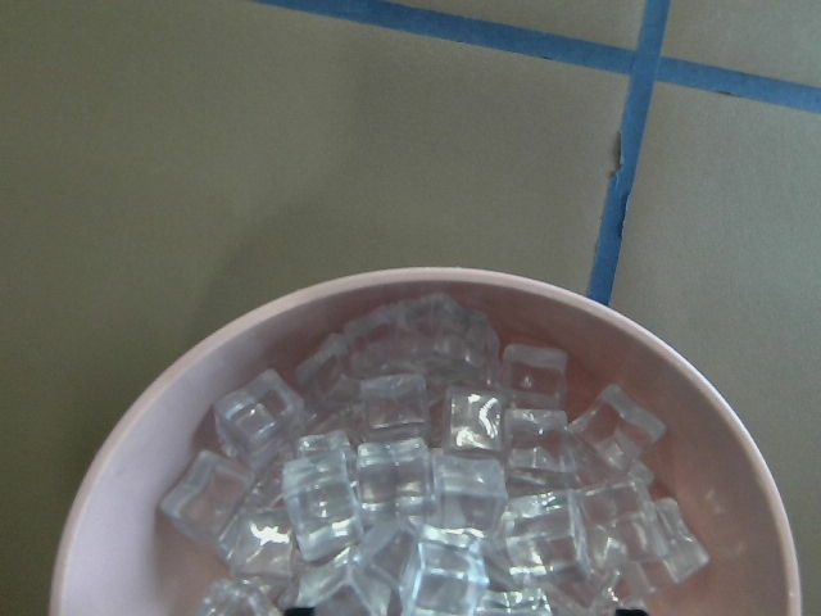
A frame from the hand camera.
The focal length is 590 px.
[request] Could you tell me the width of the ice at (x=200, y=506), in inches? Leave out the unit.
[reply] 0.8
